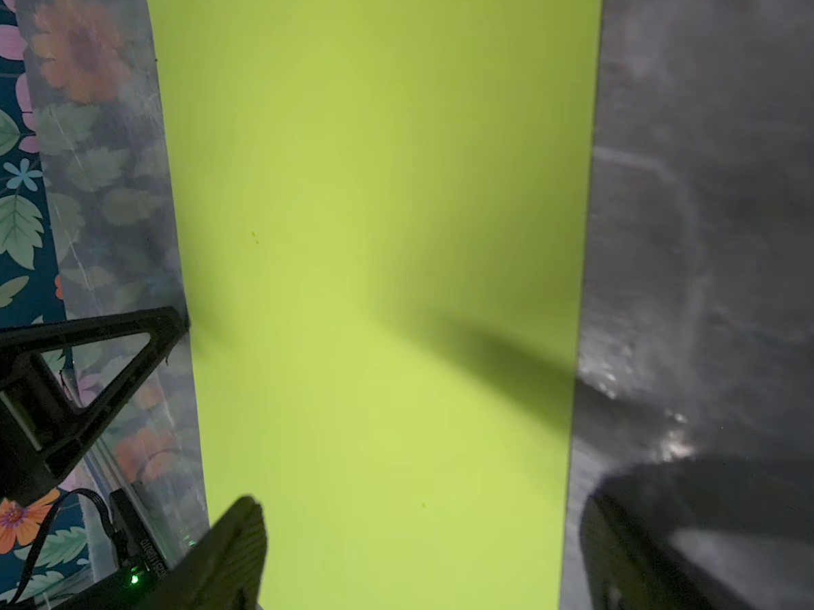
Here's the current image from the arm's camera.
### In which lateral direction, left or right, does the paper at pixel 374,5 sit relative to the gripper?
Left

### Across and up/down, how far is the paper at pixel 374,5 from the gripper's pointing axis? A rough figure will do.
Left 1 cm, up 9 cm

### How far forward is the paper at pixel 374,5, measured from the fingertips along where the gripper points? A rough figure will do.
6 cm

